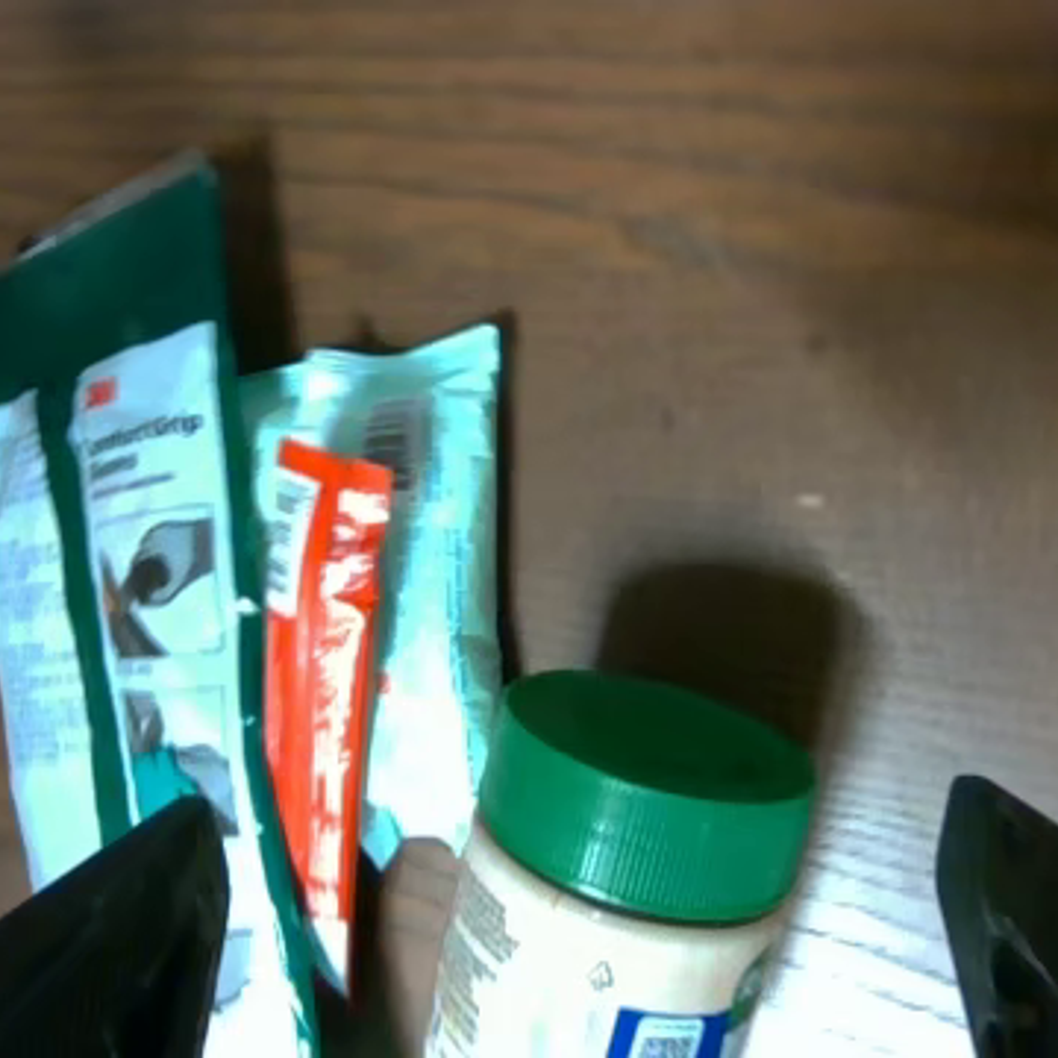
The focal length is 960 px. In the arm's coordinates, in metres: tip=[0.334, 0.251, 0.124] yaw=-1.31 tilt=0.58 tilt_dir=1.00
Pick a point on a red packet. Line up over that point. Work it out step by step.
Red packet: at (327, 504)
Spot straight below the gripper: (804, 677)
Gap right in the image ~ -0.097 m
Gap up in the image ~ 0.038 m
Image right, in the arm's axes = (cos(yaw), sin(yaw)) = (cos(-1.31), sin(-1.31)) = (0.258, -0.966)
Image up, in the arm's axes = (-sin(yaw), cos(yaw)) = (0.966, 0.258)
Move = gap right * image right + gap up * image up = -0.097 * (0.258, -0.966) + 0.038 * (0.966, 0.258) = (0.012, 0.104) m
Goal = tip + move = (0.334, 0.251) + (0.012, 0.104) = (0.346, 0.355) m
Length of the move = sqrt(0.012**2 + 0.104**2) = 0.105 m
Lined up to begin with (within 0.02 m)? 0.105 >= 0.02, so no
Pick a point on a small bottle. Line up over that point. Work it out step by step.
Small bottle: at (648, 794)
Spot straight below the gripper: (804, 677)
Gap right in the image ~ -0.014 m
Gap up in the image ~ -0.012 m
Image right, in the arm's axes = (cos(yaw), sin(yaw)) = (cos(-1.31), sin(-1.31)) = (0.258, -0.966)
Image up, in the arm's axes = (-sin(yaw), cos(yaw)) = (0.966, 0.258)
Move = gap right * image right + gap up * image up = -0.014 * (0.258, -0.966) + (-0.012) * (0.966, 0.258) = (-0.015, 0.010) m
Goal = tip + move = (0.334, 0.251) + (-0.015, 0.010) = (0.319, 0.261) m
Length of the move = sqrt((-0.015)**2 + 0.010**2) = 0.018 m
Lined up to begin with (within 0.02 m)? 0.018 < 0.02, so yes
